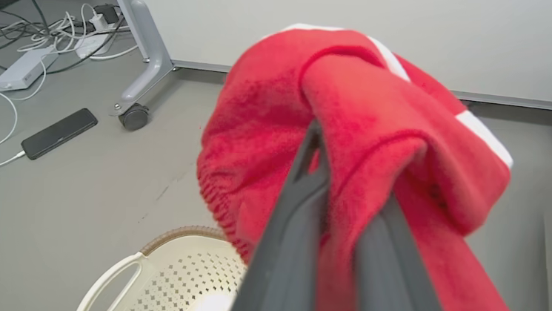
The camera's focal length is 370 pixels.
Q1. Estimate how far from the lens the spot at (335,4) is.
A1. 646 millimetres

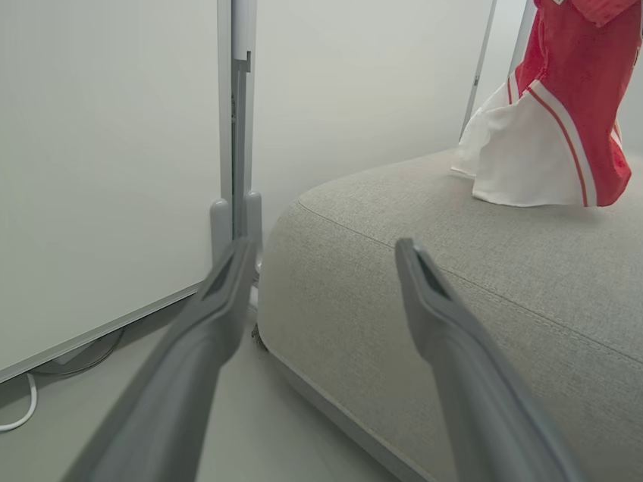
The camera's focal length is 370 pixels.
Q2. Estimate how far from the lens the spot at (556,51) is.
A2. 349 millimetres

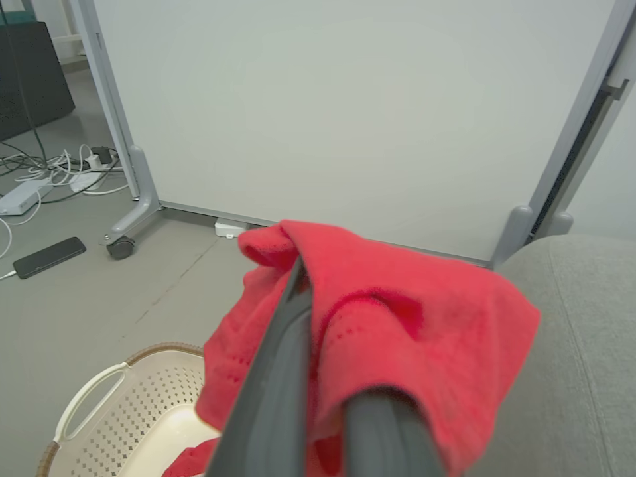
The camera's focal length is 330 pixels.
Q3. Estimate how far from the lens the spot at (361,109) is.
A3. 632 millimetres

